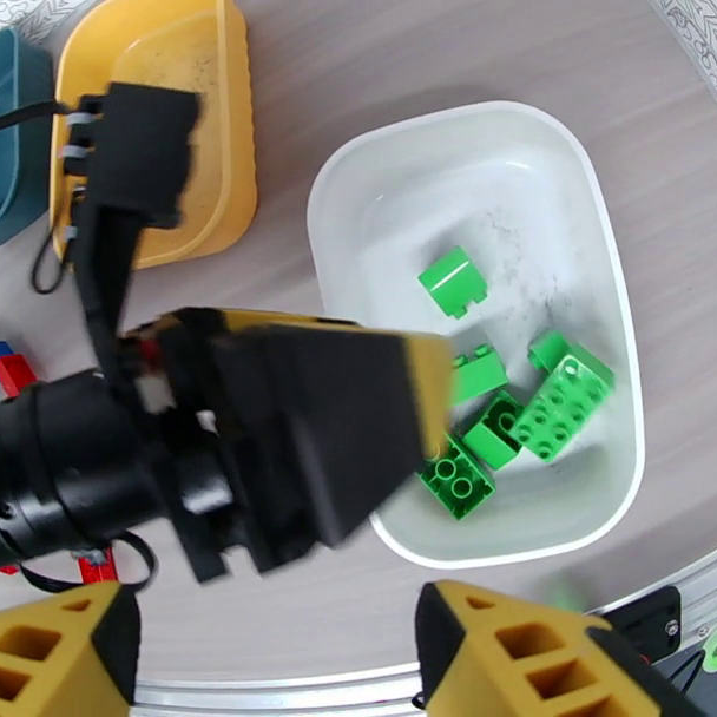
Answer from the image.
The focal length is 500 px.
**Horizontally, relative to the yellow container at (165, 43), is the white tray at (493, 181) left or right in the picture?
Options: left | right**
right

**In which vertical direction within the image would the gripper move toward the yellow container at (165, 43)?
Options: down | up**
up

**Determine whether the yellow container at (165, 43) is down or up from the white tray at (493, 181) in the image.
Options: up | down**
up

